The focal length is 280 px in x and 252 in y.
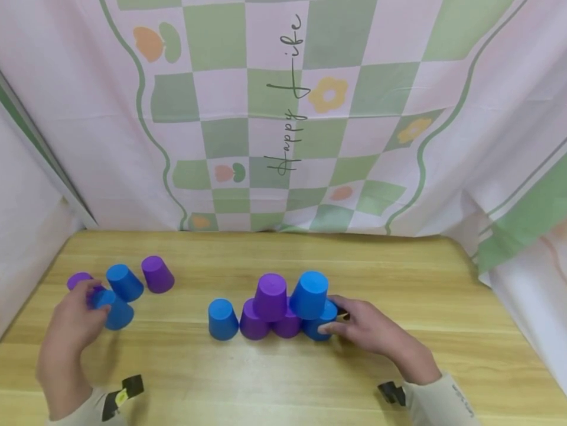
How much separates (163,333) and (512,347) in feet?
2.141

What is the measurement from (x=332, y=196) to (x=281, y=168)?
17.0 cm

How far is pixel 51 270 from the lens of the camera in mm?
582

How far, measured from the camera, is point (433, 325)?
598 mm

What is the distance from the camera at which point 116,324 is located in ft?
1.694

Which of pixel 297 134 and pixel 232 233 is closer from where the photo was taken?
pixel 297 134

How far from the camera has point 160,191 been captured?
62.2 cm

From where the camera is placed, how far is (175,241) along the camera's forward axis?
2.326 ft

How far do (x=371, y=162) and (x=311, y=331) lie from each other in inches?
14.87

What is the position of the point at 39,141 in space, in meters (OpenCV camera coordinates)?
(-0.493, -0.161, 0.504)

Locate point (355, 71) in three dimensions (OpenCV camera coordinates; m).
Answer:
(0.104, -0.232, 0.439)

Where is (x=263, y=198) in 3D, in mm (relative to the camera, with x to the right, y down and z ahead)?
(-46, -36, 637)

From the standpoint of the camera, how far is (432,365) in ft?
1.402

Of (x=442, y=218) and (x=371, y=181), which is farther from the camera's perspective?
(x=442, y=218)

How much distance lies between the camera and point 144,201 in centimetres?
64.7

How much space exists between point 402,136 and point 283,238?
1.190ft

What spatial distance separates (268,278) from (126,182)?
41.2cm

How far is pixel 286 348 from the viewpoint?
21.07 inches

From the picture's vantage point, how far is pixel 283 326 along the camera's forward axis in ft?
1.778

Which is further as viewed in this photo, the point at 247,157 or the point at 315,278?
the point at 247,157

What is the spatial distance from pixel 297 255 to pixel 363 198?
0.210m
